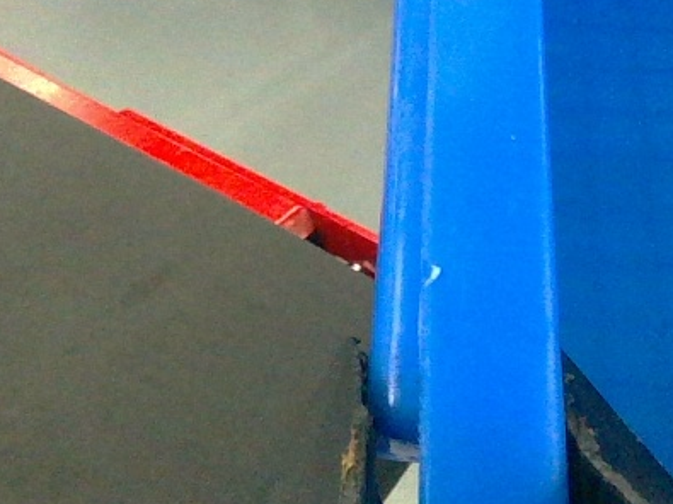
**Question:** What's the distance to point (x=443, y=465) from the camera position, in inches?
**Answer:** 2.8

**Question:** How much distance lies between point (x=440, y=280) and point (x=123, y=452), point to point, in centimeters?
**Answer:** 34.6

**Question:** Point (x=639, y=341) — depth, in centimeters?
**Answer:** 23.1

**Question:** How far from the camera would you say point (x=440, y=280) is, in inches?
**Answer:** 3.1

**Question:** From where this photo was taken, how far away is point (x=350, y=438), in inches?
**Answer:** 3.0

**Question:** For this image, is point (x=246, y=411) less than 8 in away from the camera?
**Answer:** No

